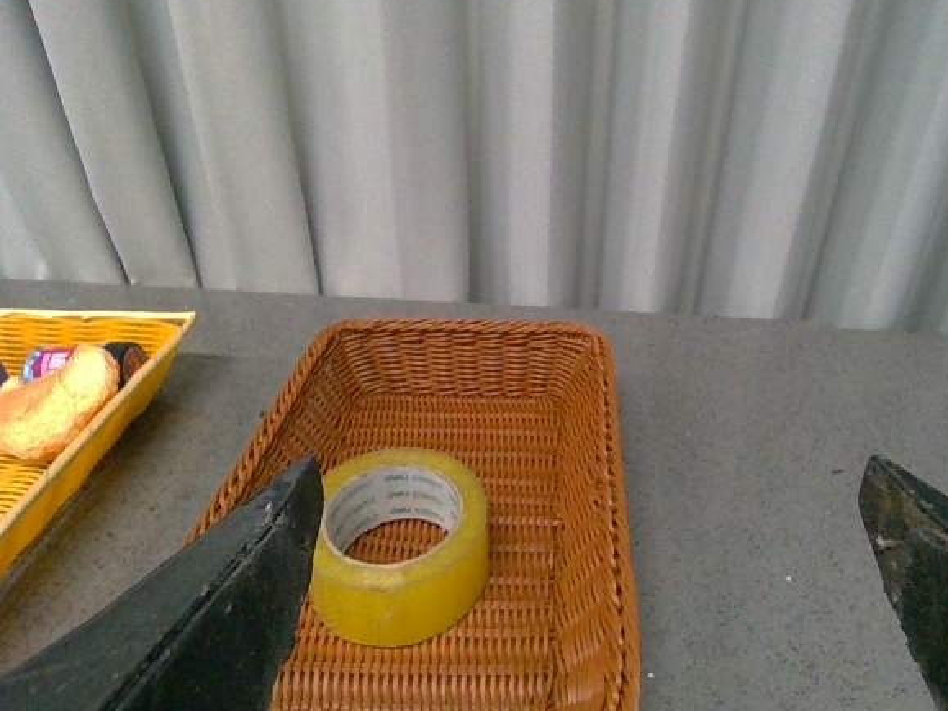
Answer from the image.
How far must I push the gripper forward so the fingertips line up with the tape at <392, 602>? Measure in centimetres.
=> In the gripper's forward direction, the gap from the tips to the tape at <392, 602> measures 14.5 centimetres.
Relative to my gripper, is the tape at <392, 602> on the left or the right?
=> The tape at <392, 602> is positioned to the gripper's left.
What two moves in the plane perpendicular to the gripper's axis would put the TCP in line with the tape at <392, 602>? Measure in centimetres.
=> The in-plane displacement from the gripper axis to the tape at <392, 602> amounts to 7.8 centimetres left and 22.4 centimetres down.
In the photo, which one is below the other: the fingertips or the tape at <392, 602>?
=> The tape at <392, 602> appears below the fingertips in the photo.
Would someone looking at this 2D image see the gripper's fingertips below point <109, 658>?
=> No.
